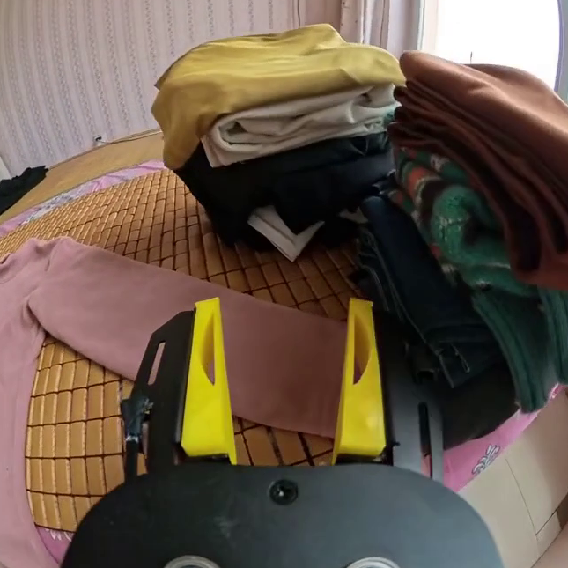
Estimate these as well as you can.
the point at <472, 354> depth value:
0.146 metres.
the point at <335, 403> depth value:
0.209 metres.
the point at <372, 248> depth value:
0.269 metres.
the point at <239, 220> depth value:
0.332 metres.
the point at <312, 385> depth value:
0.222 metres.
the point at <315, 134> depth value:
0.277 metres.
